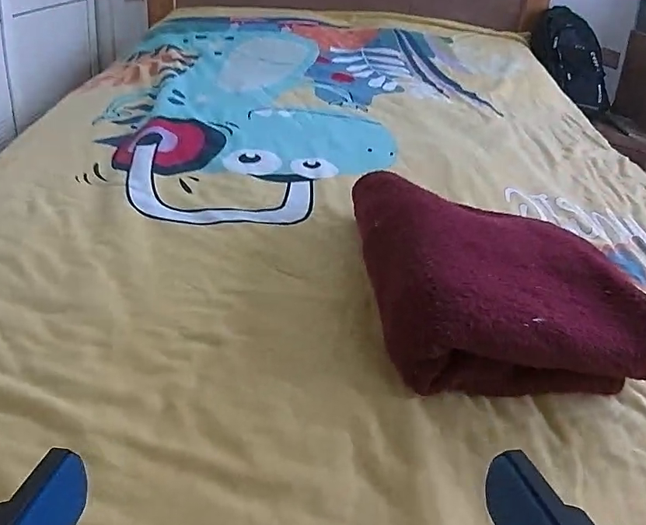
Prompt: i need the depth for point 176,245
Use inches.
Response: 19.5

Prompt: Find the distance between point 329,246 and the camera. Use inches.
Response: 20.1

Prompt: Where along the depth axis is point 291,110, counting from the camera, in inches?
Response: 35.0

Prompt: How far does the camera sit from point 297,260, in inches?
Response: 19.1

